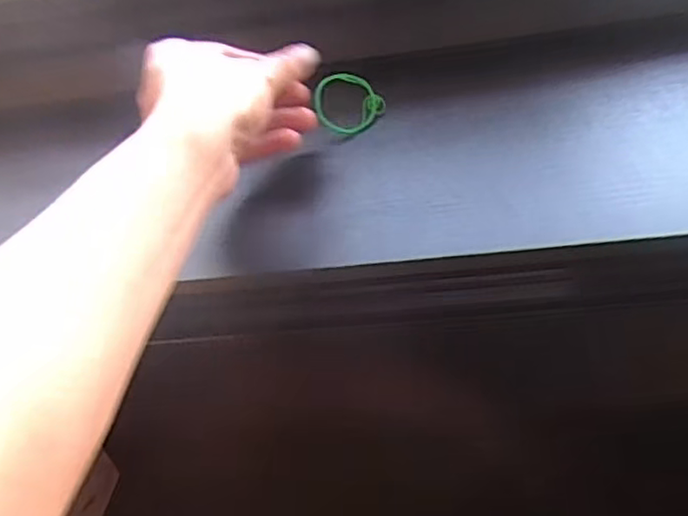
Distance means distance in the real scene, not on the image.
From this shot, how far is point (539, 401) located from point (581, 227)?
0.810 metres

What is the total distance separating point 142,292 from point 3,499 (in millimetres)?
88

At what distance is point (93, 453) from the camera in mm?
225

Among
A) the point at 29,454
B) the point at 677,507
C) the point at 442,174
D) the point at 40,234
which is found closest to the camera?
the point at 29,454

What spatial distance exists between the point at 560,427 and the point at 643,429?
12.4cm

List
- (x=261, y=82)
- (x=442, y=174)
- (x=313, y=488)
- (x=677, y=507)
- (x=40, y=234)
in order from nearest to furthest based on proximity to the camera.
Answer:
(x=40, y=234), (x=261, y=82), (x=442, y=174), (x=677, y=507), (x=313, y=488)

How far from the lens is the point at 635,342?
3.472 ft

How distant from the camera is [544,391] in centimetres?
108.4

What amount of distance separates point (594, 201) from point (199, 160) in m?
0.209

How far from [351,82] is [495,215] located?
143 millimetres

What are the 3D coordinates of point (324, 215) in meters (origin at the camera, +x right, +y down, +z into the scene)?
(-0.012, -0.025, 0.386)

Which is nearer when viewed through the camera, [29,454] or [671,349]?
[29,454]

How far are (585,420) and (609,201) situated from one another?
794mm

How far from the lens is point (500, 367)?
44.24 inches

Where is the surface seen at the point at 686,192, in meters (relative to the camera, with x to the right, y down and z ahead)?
(0.183, -0.035, 0.349)

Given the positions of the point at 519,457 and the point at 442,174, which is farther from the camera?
the point at 519,457

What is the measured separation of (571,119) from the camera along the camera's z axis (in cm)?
40.1

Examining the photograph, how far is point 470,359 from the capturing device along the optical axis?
45.10 inches

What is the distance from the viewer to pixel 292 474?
50.84 inches

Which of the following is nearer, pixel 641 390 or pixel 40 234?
pixel 40 234

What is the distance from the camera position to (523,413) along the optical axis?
43.14 inches

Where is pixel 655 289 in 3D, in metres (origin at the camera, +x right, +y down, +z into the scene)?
(0.513, 0.052, 1.080)

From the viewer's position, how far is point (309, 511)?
4.178 feet
